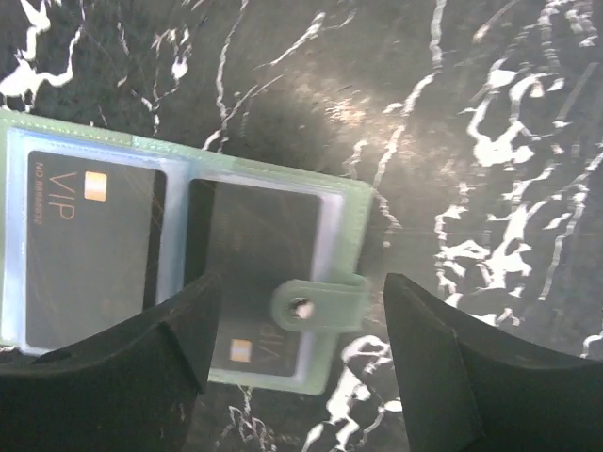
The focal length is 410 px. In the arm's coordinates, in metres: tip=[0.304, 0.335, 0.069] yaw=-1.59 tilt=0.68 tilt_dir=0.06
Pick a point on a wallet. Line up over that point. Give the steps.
Wallet: at (122, 214)
Going straight down, the gripper lands at: (308, 250)
Offset right in the picture ≈ -0.089 m
Offset up in the picture ≈ 0.017 m
Picture right, in the arm's axes = (cos(yaw), sin(yaw)) = (cos(-1.59), sin(-1.59)) = (-0.019, -1.000)
Picture up, in the arm's axes = (-sin(yaw), cos(yaw)) = (1.000, -0.019)
Move = offset right * picture right + offset up * picture up = -0.089 * (-0.019, -1.000) + 0.017 * (1.000, -0.019) = (0.019, 0.089) m
New position = tip + move = (0.304, 0.335) + (0.019, 0.089) = (0.323, 0.424) m
Length of the move = sqrt(0.019^2 + 0.089^2) = 0.091 m
Lined up before the move (within 0.02 m)? 0.091 >= 0.02, so no
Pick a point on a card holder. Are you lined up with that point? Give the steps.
Card holder: at (319, 301)
Going straight down, the gripper lands at: (308, 250)
Offset right in the picture ≈ 0.006 m
Offset up in the picture ≈ -0.027 m
Picture right, in the arm's axes = (cos(yaw), sin(yaw)) = (cos(-1.59), sin(-1.59)) = (-0.019, -1.000)
Picture up, in the arm's axes = (-sin(yaw), cos(yaw)) = (1.000, -0.019)
Move = offset right * picture right + offset up * picture up = 0.006 * (-0.019, -1.000) + (-0.027) * (1.000, -0.019) = (-0.027, -0.005) m
New position = tip + move = (0.304, 0.335) + (-0.027, -0.005) = (0.277, 0.330) m
Length of the move = sqrt((-0.027)^2 + (-0.005)^2) = 0.027 m
Lined up (within 0.02 m)? 0.027 >= 0.02, so no
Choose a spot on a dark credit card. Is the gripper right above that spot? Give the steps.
Dark credit card: at (94, 200)
Going straight down, the gripper lands at: (308, 250)
Offset right in the picture ≈ -0.102 m
Offset up in the picture ≈ 0.024 m
Picture right, in the arm's axes = (cos(yaw), sin(yaw)) = (cos(-1.59), sin(-1.59)) = (-0.019, -1.000)
Picture up, in the arm's axes = (-sin(yaw), cos(yaw)) = (1.000, -0.019)
Move = offset right * picture right + offset up * picture up = -0.102 * (-0.019, -1.000) + 0.024 * (1.000, -0.019) = (0.026, 0.102) m
New position = tip + move = (0.304, 0.335) + (0.026, 0.102) = (0.330, 0.437) m
Length of the move = sqrt(0.026^2 + 0.102^2) = 0.105 m
Lined up (within 0.02 m)? 0.105 >= 0.02, so no
